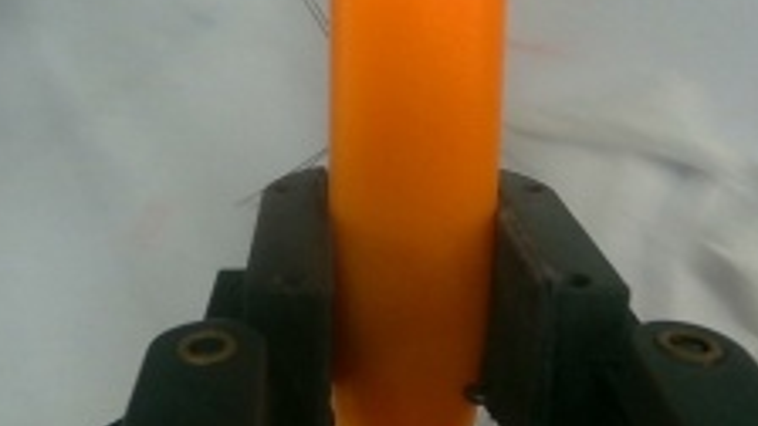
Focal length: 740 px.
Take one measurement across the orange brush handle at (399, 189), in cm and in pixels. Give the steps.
True size ≈ 2.0 cm
Edges: (333, 189), (495, 189)
Apparent size = 495 - 333 = 162 px
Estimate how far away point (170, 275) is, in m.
0.182
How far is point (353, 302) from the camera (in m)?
0.093
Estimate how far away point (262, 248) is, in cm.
8.5
